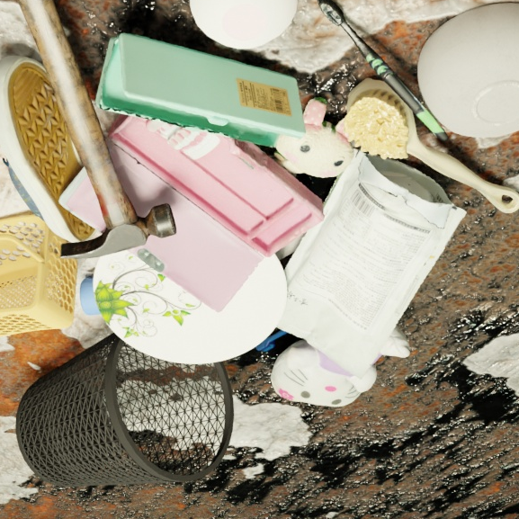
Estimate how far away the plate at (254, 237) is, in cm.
94.6
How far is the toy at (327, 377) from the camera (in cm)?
110.0
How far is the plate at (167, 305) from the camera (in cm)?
98.7
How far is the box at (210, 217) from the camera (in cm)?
86.7
